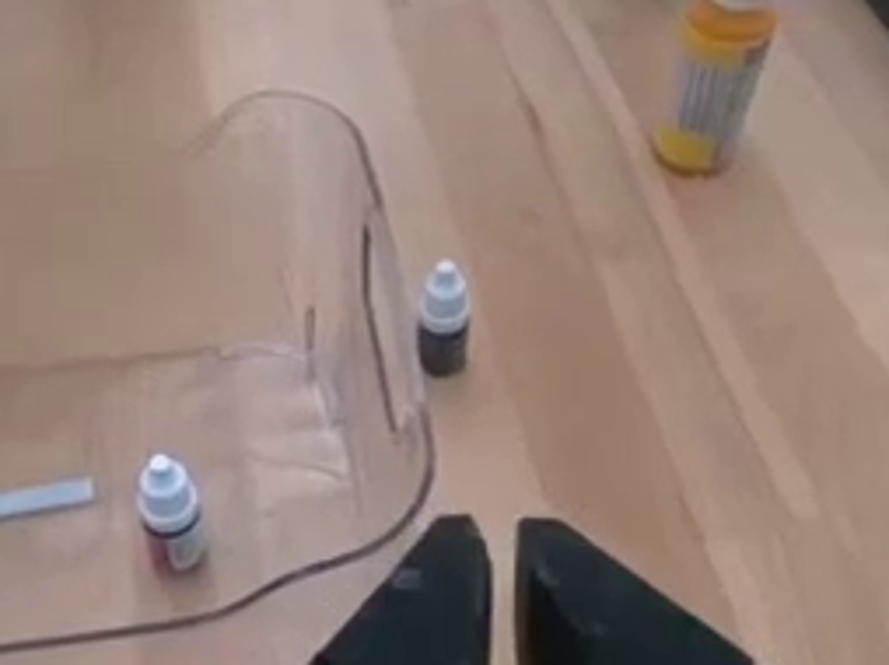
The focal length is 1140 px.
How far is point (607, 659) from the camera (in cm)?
7.7
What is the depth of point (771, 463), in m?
0.392
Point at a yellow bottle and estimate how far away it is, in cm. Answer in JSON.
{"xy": [733, 8], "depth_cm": 42.6}
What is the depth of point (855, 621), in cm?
35.3
